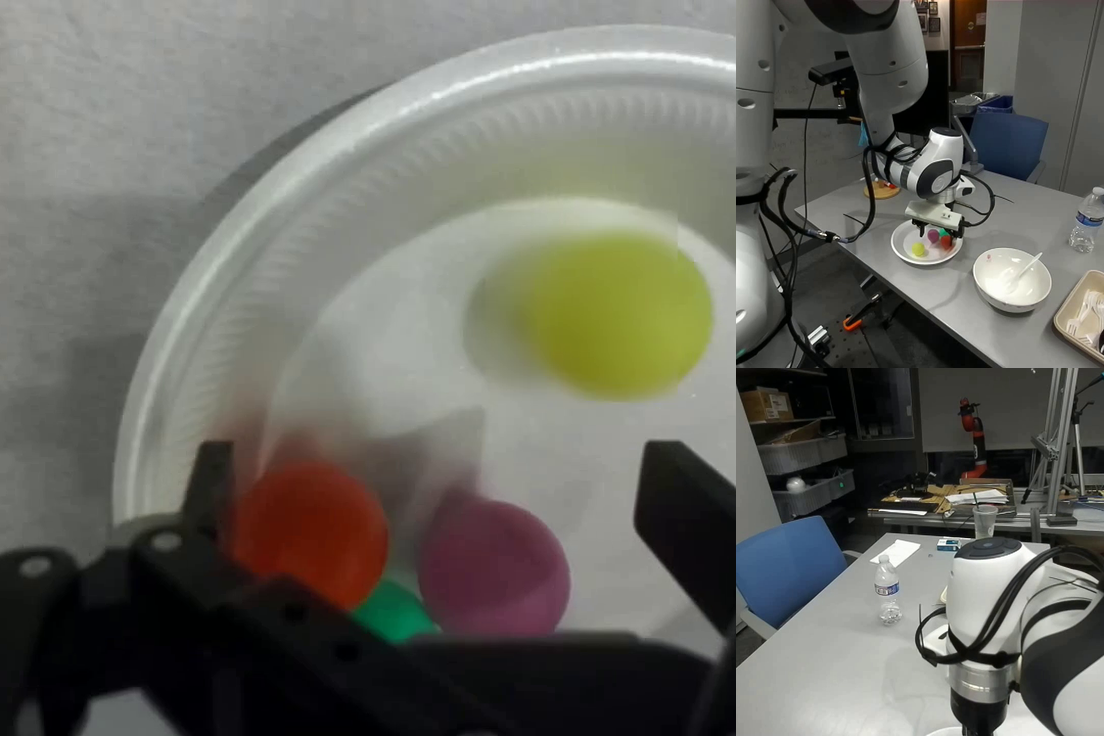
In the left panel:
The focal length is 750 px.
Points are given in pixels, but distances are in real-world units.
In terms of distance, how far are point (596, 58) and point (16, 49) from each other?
0.402 feet

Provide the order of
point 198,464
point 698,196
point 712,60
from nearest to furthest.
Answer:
point 198,464, point 712,60, point 698,196

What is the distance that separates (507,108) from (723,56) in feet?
0.147

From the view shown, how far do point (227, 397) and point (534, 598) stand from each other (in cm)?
9.2

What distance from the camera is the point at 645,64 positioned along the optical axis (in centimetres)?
16.0

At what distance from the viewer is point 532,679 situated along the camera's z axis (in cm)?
9.2

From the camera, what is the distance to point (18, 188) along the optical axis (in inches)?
6.56

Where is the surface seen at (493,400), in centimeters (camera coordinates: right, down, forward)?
(3.4, 0.9, 21.0)

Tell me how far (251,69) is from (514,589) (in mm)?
141

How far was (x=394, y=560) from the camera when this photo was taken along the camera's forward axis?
221 millimetres

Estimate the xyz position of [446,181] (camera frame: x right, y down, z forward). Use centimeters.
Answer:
(1.7, -4.2, 17.2)

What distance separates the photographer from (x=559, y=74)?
15.8cm

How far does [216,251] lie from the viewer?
0.154 meters

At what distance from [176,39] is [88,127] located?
2.8 cm

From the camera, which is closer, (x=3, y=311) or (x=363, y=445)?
(x=3, y=311)

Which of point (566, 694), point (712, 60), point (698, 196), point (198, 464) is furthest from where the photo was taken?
point (698, 196)

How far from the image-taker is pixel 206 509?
0.125 meters

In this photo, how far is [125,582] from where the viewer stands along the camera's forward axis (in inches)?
4.31

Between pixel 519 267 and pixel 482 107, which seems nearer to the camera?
pixel 482 107

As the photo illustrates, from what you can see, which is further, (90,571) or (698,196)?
(698,196)

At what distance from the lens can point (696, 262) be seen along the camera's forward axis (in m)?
0.204

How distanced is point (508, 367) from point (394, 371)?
0.031m

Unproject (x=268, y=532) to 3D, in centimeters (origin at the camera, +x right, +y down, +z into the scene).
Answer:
(-2.3, 3.8, 17.0)
